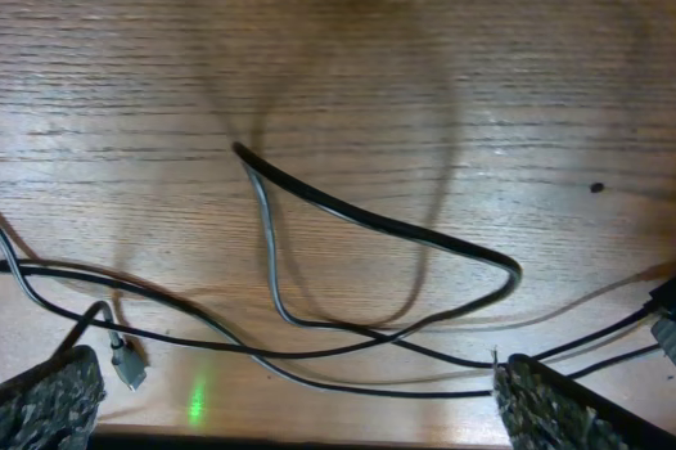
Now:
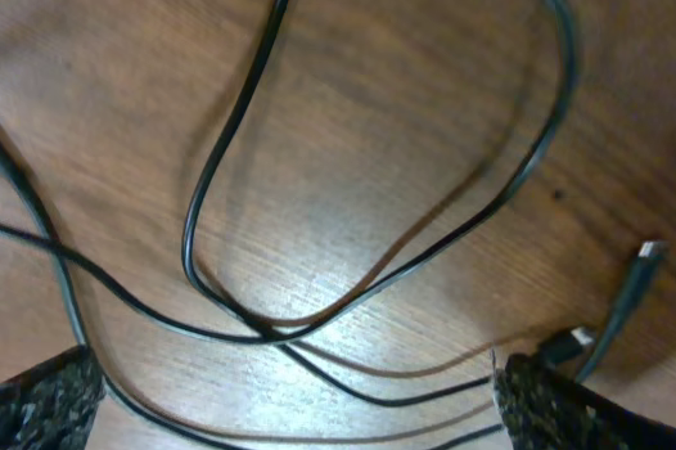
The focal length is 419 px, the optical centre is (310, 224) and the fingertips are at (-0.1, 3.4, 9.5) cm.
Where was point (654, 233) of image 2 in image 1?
out of view
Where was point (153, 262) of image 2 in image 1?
[275, 319]
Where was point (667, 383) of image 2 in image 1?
out of view
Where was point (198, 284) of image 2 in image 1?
[300, 323]
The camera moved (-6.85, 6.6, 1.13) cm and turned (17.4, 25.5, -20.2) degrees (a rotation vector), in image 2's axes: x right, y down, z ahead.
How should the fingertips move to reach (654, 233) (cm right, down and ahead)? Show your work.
Match in image 1: out of view, so can't triangulate
Depth ≈ 16.2 cm
Right of the camera ≈ 13.5 cm
Down from the camera ≈ 0.3 cm
Offset = (right, down, depth) − fingertips = (13.5, 0.3, 16.2) − (-0.1, 3.4, 9.5) = (13.6, -3.1, 6.7) cm
Between the fingers? no
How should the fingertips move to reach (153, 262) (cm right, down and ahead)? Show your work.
Match in image 1: (275, 319)
Lens distortion: small
Corrected for the turn = (275, 319) rotated by (-17.4, -25.5, 20.2) degrees = (-24, 435)
Parallax in x = -24 − 153 = -177 px
Pixels from centre = -24 − 310 = -334 px
Depth = (focal length × move right − pixels from centre × move ahead) / parallax = (419 × (-6.85) − (-334) × 1.13) / (-177) = (-2870.15 − (-377.42)) / (-177) = -2492.73 / (-177) = 14.1 cm
Right of the camera = (x − centre x) × depth / focal length = (153 − 310) × 14.1 / 419 = -5.3 cm
Down from the camera = (y − centre y) × depth / focal length = (262 − 224) × 14.1 / 419 = 1.3 cm
Offset = (right, down, depth) − fingertips = (-5.3, 1.3, 14.1) − (-0.1, 3.4, 9.5) = (-5.2, -2.1, 4.6) cm
Between the fingers? no
